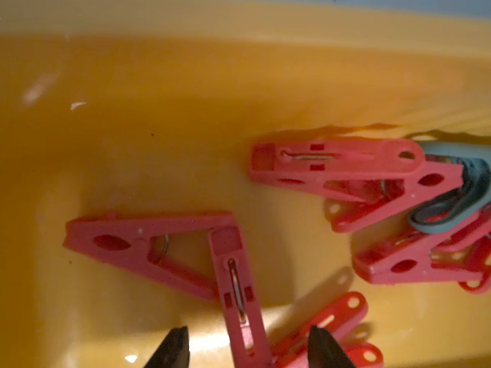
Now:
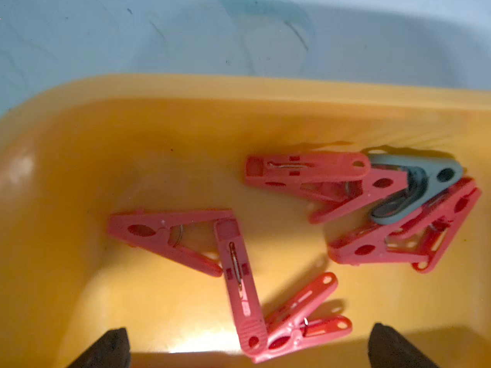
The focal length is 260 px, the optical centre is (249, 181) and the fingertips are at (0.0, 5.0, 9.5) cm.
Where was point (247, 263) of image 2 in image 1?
[252, 286]
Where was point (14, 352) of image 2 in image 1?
out of view
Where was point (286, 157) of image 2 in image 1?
[305, 145]
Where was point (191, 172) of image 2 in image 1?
[179, 166]
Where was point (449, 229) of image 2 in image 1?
out of view
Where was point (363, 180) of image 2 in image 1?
[407, 176]
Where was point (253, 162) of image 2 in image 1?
[261, 151]
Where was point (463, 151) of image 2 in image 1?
out of view
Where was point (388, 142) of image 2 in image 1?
[439, 126]
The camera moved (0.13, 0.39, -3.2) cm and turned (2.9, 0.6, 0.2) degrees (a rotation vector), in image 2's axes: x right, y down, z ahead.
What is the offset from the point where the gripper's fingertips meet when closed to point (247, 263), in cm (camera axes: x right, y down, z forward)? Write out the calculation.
Same point in image 1: (252, 286)
Lens distortion: small
With the camera's turn undone = (252, 286) rotated by (-2.9, -0.6, -0.2) degrees = (250, 302)
Shift in y = 302 − 263 = 39 px
Pixels from centre = 302 − 181 = 121 px
Depth = (focal length × move down − pixels from centre × move ahead) ÷ shift = (260 × 0.39 − 121 × (-3.2)) ÷ 39 = (101.4 − (-387.2)) ÷ 39 = 488.6 ÷ 39 = 12.5 cm
Right of the camera ≈ 0.0 cm
Down from the camera ≈ 3.7 cm
From the fingertips = (right, down, depth) − fingertips = (0.0, 3.7, 12.5) − (0.0, 5.0, 9.5) = (0.0, -1.3, 3.0) cm
Would the fingertips close on that exact spot? no
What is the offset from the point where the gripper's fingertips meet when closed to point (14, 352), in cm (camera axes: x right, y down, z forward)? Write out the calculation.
Same point in image 1: out of view, so can't triangulate
Depth ≈ 8.0 cm
Right of the camera ≈ -7.2 cm
Down from the camera ≈ 4.9 cm
From the fingertips = (right, down, depth) − fingertips = (-7.2, 4.9, 8.0) − (0.0, 5.0, 9.5) = (-7.2, -0.1, -1.5) cm
Would the fingertips close on that exact spot? no
